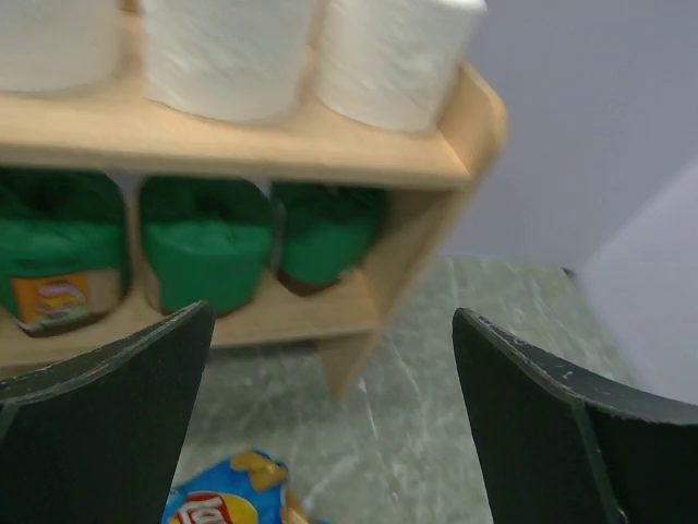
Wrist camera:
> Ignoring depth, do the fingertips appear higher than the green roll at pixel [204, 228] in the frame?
No.
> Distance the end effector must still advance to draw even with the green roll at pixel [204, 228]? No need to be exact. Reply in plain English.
The approach depth from the fingertips to the green roll at pixel [204, 228] is about 16 centimeters.
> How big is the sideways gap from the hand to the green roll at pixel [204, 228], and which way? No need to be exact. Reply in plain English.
Measured left/right from the fingertips, the green roll at pixel [204, 228] sits 11 centimeters left.
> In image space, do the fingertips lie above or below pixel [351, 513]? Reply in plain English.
In the camera image, the fingertips are above pixel [351, 513].
